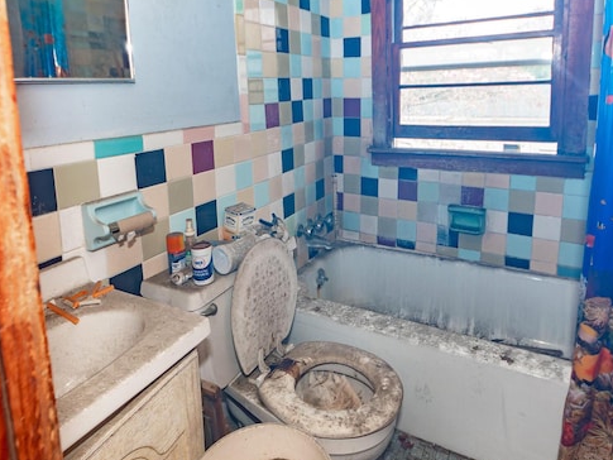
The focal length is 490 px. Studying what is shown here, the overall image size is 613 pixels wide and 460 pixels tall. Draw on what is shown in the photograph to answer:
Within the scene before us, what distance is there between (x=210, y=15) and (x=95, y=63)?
0.49 meters

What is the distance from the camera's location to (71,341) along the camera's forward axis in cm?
116

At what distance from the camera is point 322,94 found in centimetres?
238

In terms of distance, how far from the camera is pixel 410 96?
2.31 m

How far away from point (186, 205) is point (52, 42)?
0.62m

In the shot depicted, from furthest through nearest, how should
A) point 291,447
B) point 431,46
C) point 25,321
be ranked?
point 431,46
point 291,447
point 25,321

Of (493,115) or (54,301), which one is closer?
(54,301)

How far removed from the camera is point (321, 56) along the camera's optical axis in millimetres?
2330

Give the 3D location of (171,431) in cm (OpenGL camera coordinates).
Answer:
(-29, -44, -109)

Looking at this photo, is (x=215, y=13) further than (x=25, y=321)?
Yes

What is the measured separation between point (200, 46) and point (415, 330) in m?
1.20

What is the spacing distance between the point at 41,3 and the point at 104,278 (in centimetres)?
69

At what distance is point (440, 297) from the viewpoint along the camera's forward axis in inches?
91.4

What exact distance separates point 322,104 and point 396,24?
50cm

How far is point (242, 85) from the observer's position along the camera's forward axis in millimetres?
1794

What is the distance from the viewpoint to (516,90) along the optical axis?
6.70ft

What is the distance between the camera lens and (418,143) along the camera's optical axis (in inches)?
92.1

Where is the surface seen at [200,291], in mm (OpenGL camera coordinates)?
(-297, -172, -1396)

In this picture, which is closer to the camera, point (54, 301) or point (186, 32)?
point (54, 301)

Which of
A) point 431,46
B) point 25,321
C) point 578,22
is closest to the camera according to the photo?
point 25,321

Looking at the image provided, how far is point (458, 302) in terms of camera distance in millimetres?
2283

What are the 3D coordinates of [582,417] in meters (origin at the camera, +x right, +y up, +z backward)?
(0.89, -0.60, -1.53)

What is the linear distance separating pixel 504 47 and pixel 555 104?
324mm
